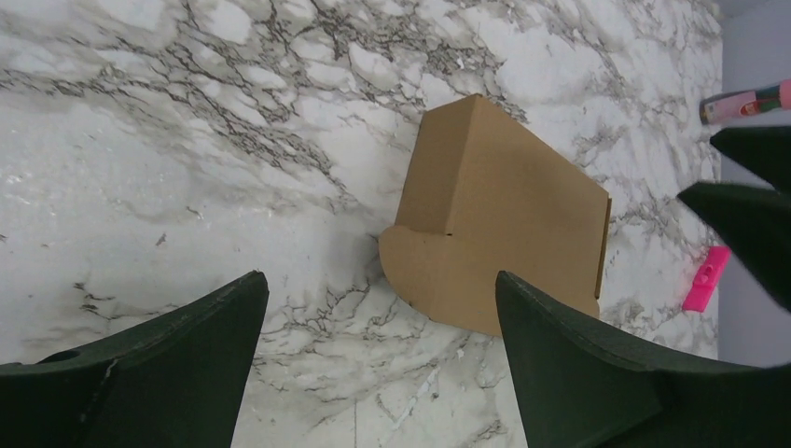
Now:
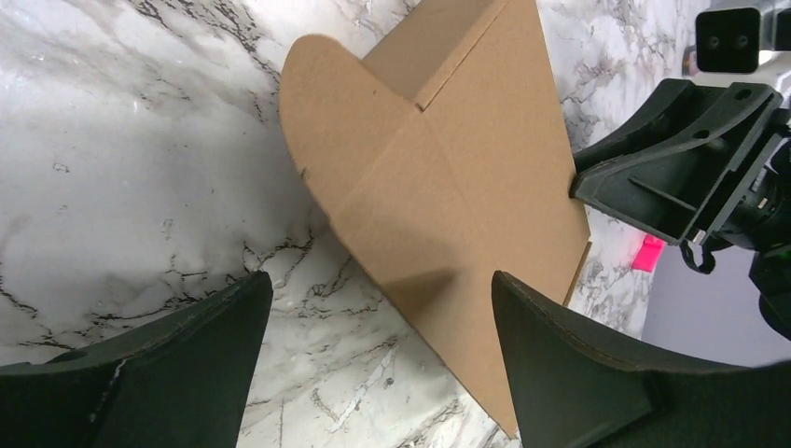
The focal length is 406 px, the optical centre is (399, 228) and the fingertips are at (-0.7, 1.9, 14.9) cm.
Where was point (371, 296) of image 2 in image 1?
[414, 326]
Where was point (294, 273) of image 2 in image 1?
[358, 308]
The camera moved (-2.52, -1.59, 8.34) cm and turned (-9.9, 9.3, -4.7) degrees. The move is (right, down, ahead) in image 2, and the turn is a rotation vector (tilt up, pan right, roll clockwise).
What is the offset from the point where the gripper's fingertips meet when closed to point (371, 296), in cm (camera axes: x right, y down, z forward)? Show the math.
Same point in image 1: (414, 326)
Lens distortion: small
Corrected for the turn = (414, 326) rotated by (9.9, -9.3, 4.7) degrees = (343, 253)
Parallax in y = 253 - 296 = -43 px
Pixels from centre = 253 - 228 = 25 px
Depth = (focal length * move down - pixels from centre * move ahead) / parallax = (406 * (-1.59) - 25 * 8.34) / (-43) = (-645.54 - 208.5) / (-43) = -854.04 / (-43) = 19.9 cm
Right of the camera = (x - centre x) * depth / focal length = (371 - 399) * 19.9 / 406 = -1.4 cm
Down from the camera = (y - centre y) * depth / focal length = (296 - 228) * 19.9 / 406 = 3.3 cm
Offset = (right, down, depth) - fingertips = (-1.4, 3.3, 19.9) - (-0.7, 1.9, 14.9) = (-0.7, 1.4, 5.0) cm
Between the fingers? no
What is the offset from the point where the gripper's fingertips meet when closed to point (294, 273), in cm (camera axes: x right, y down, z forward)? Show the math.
Same point in image 1: (358, 308)
Lens distortion: small
Corrected for the turn = (358, 308) rotated by (9.9, -9.3, 4.7) degrees = (287, 232)
Parallax in y = 232 - 273 = -41 px
Pixels from centre = 232 - 228 = 4 px
Depth = (focal length * move down - pixels from centre * move ahead) / parallax = (406 * (-1.59) - 4 * 8.34) / (-41) = (-645.54 - 33.36) / (-41) = -678.9 / (-41) = 16.6 cm
Right of the camera = (x - centre x) * depth / focal length = (294 - 399) * 16.6 / 406 = -4.3 cm
Down from the camera = (y - centre y) * depth / focal length = (273 - 228) * 16.6 / 406 = 1.8 cm
Offset = (right, down, depth) - fingertips = (-4.3, 1.8, 16.6) - (-0.7, 1.9, 14.9) = (-3.6, -0.1, 1.7) cm
Between the fingers? maybe
